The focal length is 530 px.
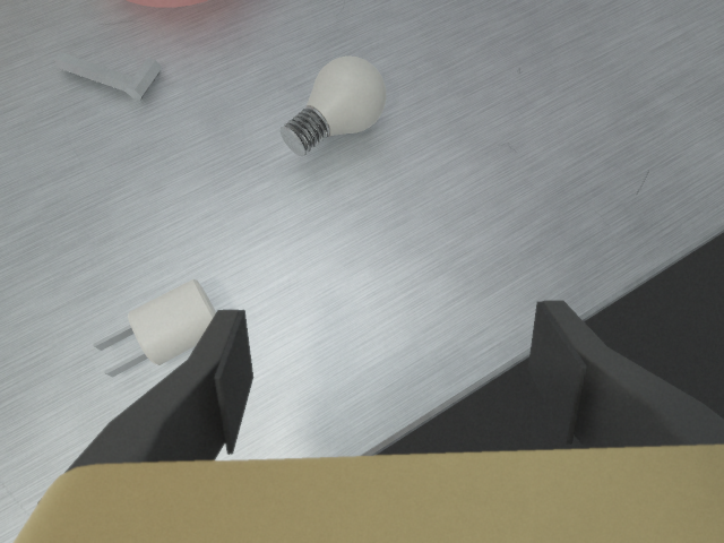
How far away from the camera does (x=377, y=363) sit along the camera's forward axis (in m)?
0.22

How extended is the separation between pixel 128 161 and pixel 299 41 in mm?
112

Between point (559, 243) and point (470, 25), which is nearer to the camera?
point (559, 243)

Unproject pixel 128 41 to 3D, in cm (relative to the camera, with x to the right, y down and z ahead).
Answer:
(-12.7, -12.5, 29.1)

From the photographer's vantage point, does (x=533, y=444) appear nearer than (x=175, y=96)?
No

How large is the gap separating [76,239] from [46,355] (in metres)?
0.05

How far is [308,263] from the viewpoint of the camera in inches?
9.52

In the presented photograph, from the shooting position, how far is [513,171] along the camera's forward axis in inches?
10.30

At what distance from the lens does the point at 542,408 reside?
1.00 meters

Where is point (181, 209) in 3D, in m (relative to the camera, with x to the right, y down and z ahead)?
(-0.085, -0.029, 0.251)

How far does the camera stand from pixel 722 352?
1042 millimetres

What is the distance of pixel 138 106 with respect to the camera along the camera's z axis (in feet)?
0.90

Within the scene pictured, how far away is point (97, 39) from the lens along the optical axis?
11.47 inches

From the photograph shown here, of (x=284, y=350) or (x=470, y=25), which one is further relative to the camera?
(x=470, y=25)

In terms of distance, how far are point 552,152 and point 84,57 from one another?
251 millimetres

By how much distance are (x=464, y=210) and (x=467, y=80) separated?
79 mm

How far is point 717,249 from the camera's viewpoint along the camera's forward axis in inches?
44.40
